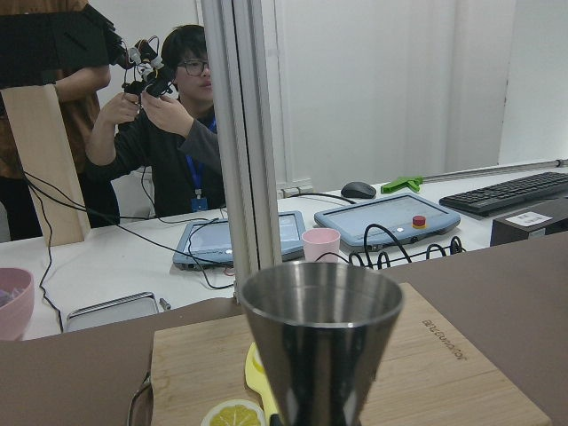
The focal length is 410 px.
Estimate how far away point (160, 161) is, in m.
1.344
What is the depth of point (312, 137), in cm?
254.0
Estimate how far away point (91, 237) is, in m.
1.114
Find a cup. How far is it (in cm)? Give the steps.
Location: (320, 240)
Edge pixels: (303, 245), (339, 245)
Apparent size = 339 - 303 = 36 px
True size ≈ 6.7 cm
Depth = focal length * true size / apparent size = 410 * 6.7 / 36 = 76.3 cm
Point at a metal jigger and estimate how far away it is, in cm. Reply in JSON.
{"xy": [303, 302], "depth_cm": 13.8}
